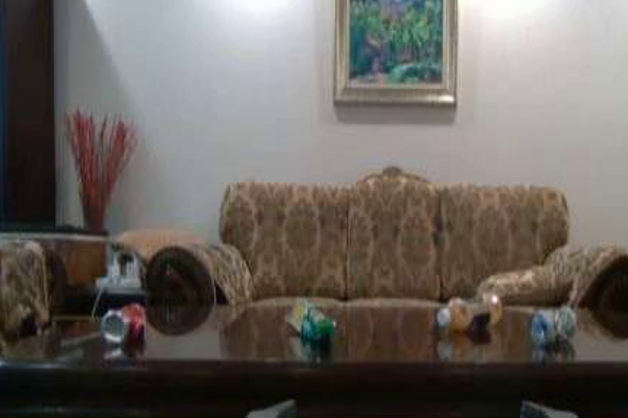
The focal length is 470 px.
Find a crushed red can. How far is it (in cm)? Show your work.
Location: (123, 325)
Edge pixels: (101, 323), (144, 323)
Apparent span = 144 - 101 = 43 px
Real span: about 9.0 cm
Distance from the camera = focal length * real span / apparent span = 470 * 9.0 / 43 = 98.4 cm
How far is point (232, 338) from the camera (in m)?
1.14
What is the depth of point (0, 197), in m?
2.64
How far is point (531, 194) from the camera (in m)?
2.81
